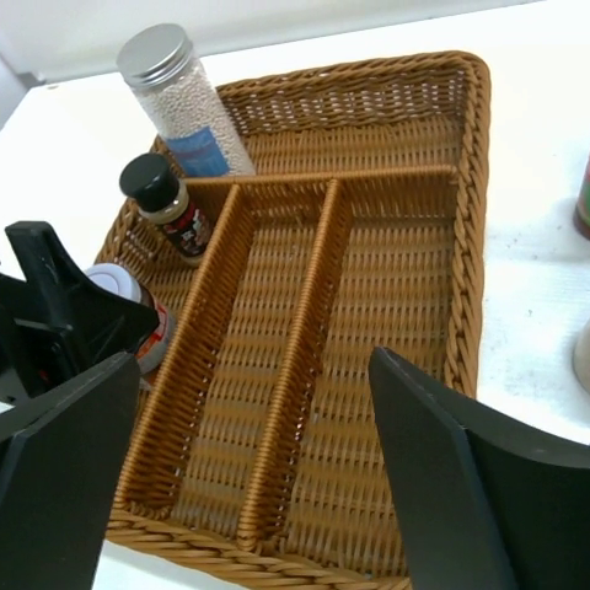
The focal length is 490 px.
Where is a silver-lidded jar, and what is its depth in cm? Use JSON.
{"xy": [159, 64], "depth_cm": 33.7}
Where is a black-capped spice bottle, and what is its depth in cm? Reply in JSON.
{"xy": [148, 181], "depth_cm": 34.5}
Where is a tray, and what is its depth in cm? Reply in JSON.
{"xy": [344, 251], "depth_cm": 38.2}
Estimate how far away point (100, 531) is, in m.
0.115
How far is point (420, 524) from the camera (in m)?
0.101
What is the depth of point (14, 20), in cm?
71.4
